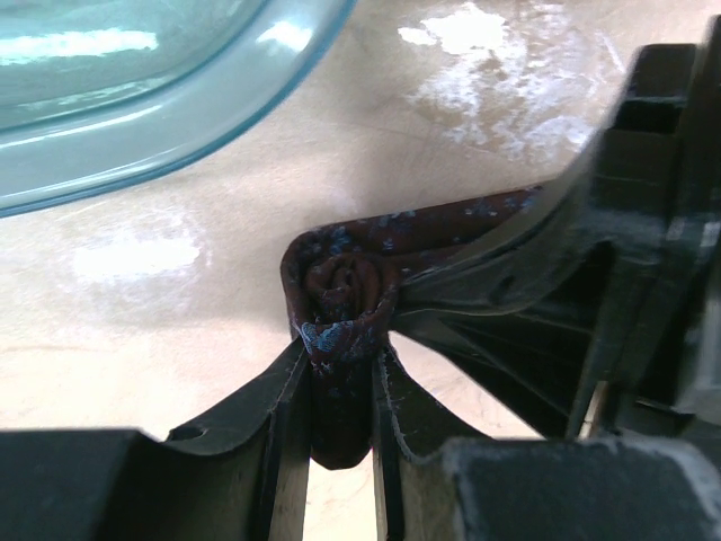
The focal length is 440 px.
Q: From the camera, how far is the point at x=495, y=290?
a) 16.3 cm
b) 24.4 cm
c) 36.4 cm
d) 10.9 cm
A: d)
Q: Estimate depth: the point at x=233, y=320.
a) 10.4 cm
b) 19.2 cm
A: b)
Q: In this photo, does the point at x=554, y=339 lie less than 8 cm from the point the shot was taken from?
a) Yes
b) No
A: b)
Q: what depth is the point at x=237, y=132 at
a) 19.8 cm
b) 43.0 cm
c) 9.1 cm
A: c)
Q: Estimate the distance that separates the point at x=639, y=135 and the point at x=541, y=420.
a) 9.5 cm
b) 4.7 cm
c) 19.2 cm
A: a)
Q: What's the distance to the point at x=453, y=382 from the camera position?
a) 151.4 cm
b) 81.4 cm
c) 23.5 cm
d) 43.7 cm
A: c)
